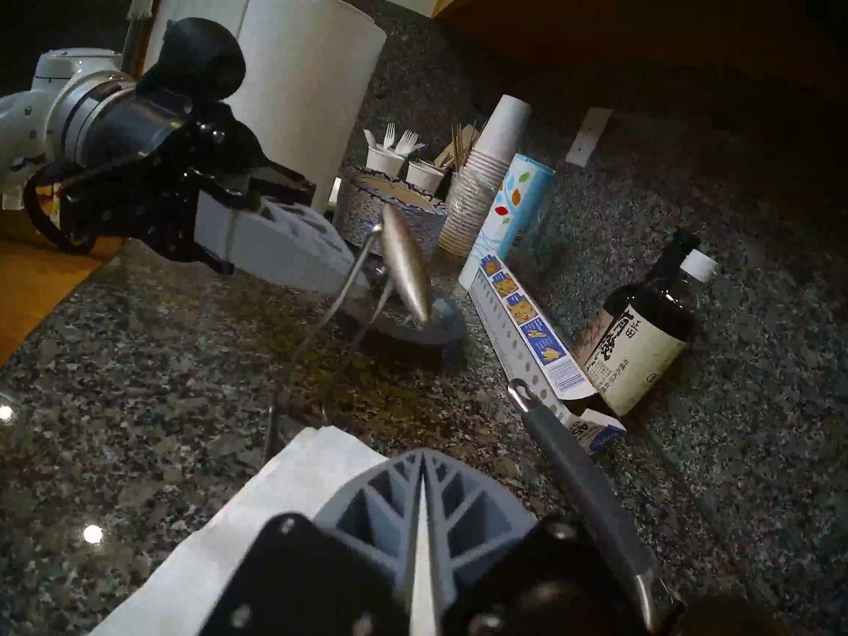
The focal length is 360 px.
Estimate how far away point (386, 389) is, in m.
0.313
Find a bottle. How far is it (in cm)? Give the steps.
Position in the image: (639, 345)
Edge pixels: (624, 308), (681, 349)
Apparent size = √((681 - 624)² + (349 - 308)²) = 70 px
Physical size ≈ 6.7 cm
Depth = focal length × physical size / apparent size = 360 × 6.7 / 70 = 34.5 cm
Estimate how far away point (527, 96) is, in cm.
82.0
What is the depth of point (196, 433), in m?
0.211
